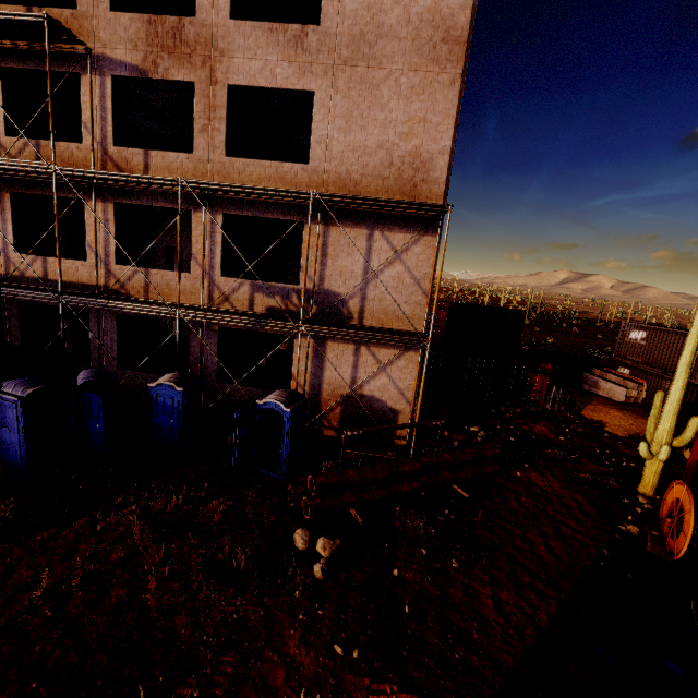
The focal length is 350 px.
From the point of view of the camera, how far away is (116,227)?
12688 mm

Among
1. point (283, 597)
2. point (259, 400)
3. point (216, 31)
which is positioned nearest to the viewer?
point (283, 597)

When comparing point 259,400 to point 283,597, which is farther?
point 259,400

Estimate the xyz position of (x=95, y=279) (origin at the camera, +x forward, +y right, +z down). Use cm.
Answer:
(1304, -947, -259)

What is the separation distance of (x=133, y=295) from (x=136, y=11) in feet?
42.0

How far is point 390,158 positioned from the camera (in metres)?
11.4

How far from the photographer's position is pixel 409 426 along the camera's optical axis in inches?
419

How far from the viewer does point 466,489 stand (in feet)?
35.6

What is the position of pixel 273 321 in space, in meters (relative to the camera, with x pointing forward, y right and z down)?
(10.96, -2.38, -0.87)

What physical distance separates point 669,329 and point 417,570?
871 inches

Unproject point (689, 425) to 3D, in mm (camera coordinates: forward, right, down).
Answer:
(11023, 10765, 2429)

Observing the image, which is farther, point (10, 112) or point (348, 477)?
point (10, 112)

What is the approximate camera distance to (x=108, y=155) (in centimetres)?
1215

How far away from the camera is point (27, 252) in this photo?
14.0m

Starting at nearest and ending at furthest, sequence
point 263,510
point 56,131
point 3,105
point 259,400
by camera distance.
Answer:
1. point 263,510
2. point 259,400
3. point 3,105
4. point 56,131

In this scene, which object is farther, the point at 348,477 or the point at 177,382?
the point at 177,382

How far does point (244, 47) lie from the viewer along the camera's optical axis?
1115 centimetres

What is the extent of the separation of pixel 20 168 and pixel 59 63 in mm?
4157

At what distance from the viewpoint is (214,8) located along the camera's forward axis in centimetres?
1102

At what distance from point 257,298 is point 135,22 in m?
9.53

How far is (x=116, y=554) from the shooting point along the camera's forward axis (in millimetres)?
6887

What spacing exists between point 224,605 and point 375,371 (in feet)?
26.9

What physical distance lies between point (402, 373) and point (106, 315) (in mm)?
11409
